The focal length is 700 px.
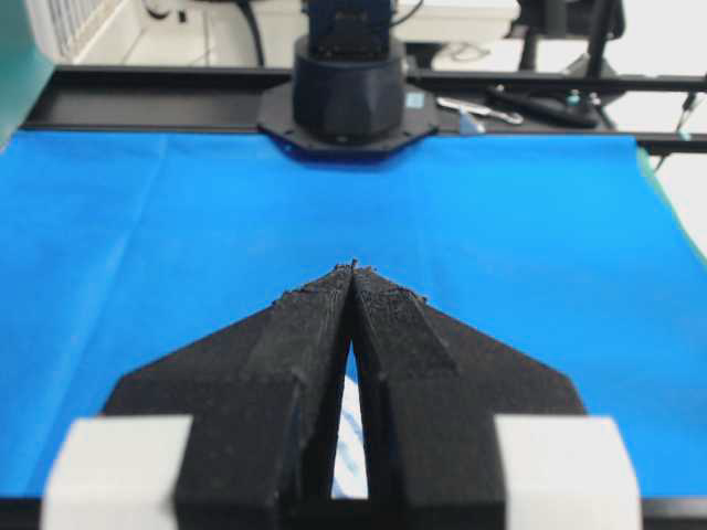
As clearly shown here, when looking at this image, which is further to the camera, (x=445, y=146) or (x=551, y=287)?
(x=445, y=146)

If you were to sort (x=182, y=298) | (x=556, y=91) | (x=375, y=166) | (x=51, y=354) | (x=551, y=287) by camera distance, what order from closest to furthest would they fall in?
(x=51, y=354) → (x=182, y=298) → (x=551, y=287) → (x=375, y=166) → (x=556, y=91)

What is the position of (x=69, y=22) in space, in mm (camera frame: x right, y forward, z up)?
(-1040, 2676, 908)

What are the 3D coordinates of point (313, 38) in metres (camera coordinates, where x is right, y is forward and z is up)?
(-0.029, 0.736, 0.233)

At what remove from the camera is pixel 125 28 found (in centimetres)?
325.2

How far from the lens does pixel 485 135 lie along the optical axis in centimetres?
81.2

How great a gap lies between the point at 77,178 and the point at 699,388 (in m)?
0.719

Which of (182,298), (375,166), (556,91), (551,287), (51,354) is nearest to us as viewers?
(51,354)

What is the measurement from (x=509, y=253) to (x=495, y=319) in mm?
97

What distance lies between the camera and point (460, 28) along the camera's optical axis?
1478mm

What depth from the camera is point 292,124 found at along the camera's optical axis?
79.5cm

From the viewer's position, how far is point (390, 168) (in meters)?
0.750

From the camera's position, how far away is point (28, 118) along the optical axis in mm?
846

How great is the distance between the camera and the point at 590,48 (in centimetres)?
91.9

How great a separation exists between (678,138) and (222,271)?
550mm

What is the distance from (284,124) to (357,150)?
0.100m

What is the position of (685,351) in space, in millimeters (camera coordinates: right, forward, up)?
(51, 104, -14)

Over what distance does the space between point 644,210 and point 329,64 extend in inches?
13.68

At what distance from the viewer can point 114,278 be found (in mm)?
587

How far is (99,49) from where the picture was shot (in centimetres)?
294.2

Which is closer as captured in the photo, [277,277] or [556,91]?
[277,277]

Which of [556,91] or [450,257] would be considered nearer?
[450,257]

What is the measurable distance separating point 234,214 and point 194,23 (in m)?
1.130
